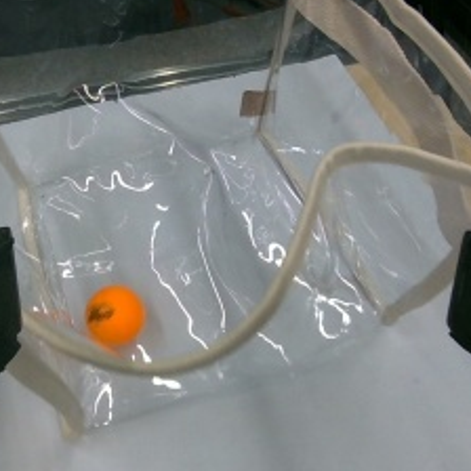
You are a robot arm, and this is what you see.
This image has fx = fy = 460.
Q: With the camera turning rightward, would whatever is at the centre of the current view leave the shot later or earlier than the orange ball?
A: later
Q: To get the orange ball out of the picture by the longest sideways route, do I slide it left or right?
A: right
